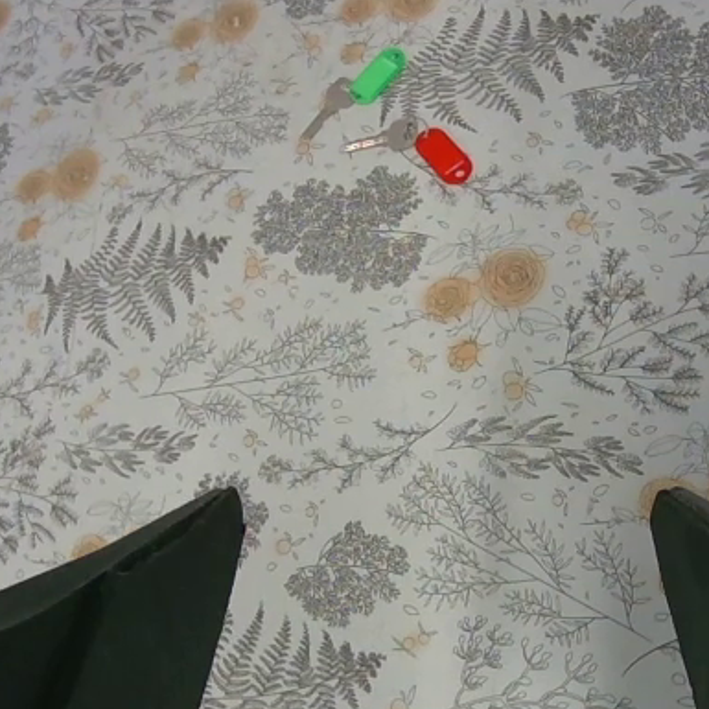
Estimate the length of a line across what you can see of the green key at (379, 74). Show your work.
True size ≈ 4.8 cm
Edges: (354, 100), (402, 52)
Apparent size = sqrt((402 - 354)^2 + (100 - 52)^2) = 68 px
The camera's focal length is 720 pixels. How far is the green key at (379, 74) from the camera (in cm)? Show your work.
Depth = focal length * true size / apparent size = 720 * 4.8 / 68 = 50.8 cm
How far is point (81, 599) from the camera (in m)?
0.09
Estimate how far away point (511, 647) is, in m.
0.38
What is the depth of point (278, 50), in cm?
53.4
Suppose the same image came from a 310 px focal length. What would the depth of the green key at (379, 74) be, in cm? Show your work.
Depth = focal length * true size / apparent size = 310 * 4.8 / 68 = 21.9 cm
